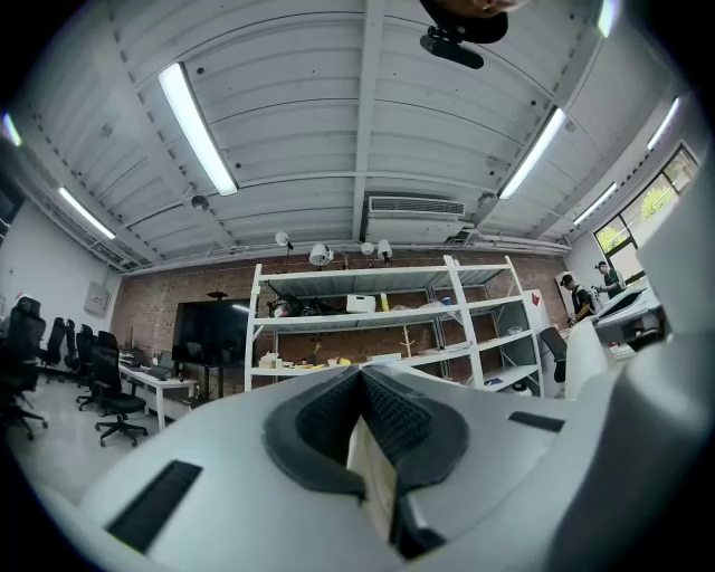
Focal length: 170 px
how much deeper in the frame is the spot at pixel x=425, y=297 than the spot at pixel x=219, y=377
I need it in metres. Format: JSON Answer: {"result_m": 0.81}
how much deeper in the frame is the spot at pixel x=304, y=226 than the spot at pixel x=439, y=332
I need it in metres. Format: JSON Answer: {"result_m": 0.36}
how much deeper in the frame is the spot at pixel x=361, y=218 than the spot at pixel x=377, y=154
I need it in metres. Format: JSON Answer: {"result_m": 0.70}
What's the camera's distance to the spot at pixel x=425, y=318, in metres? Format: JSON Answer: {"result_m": 1.86}
